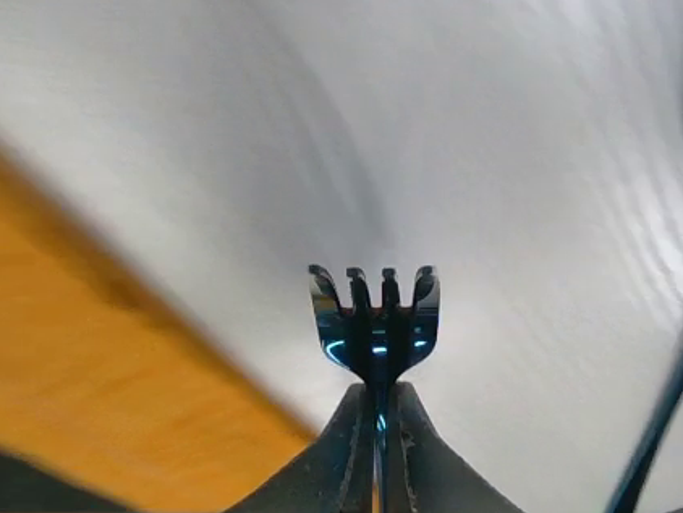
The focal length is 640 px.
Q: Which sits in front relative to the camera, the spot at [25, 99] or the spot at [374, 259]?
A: the spot at [25, 99]
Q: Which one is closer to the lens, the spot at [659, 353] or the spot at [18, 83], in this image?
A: the spot at [18, 83]
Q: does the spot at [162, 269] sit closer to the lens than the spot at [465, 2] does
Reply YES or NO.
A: NO
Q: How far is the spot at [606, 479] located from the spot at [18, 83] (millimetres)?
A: 215 millimeters
